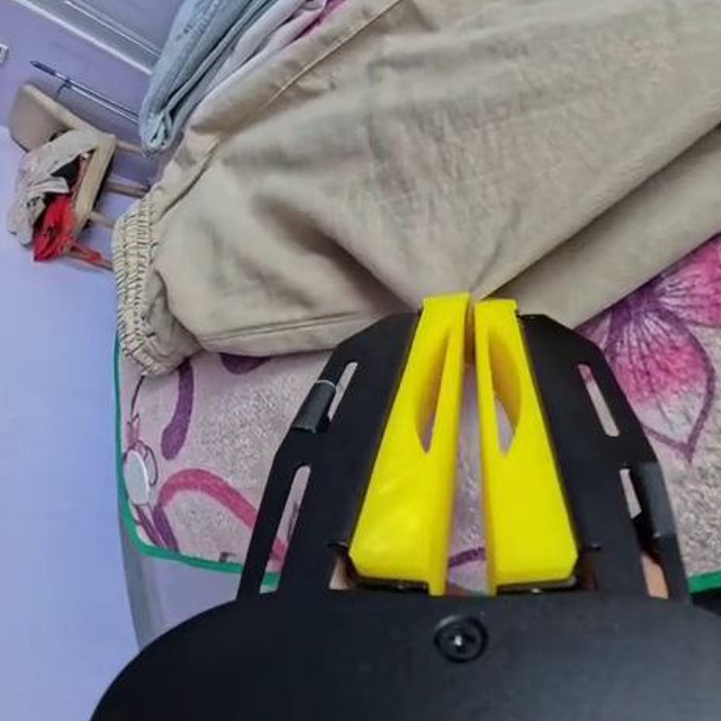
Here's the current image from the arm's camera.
From the camera's viewpoint, the farther of the surface at (704, 565) and the surface at (505, 581) is the surface at (704, 565).
The distance from the surface at (487, 682) to the surface at (225, 75) is 708 mm.
As the crow flies, the surface at (704, 565) to the surface at (670, 373) is 106 mm.
